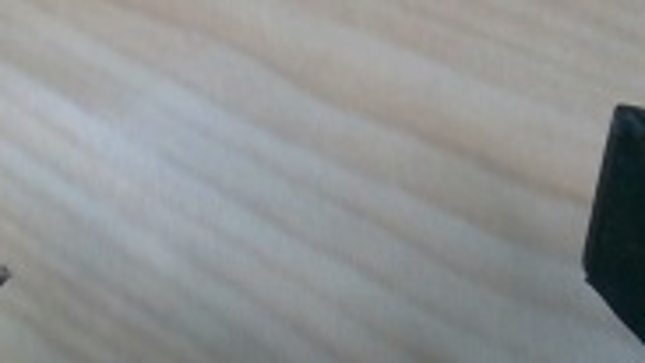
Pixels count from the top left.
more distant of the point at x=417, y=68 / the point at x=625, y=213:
point at x=417, y=68
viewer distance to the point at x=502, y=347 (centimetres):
13.1
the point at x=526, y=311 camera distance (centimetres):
13.5
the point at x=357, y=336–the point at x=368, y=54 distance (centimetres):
5.9
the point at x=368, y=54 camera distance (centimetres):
15.9
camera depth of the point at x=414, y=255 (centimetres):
13.8
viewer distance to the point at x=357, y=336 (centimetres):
13.0
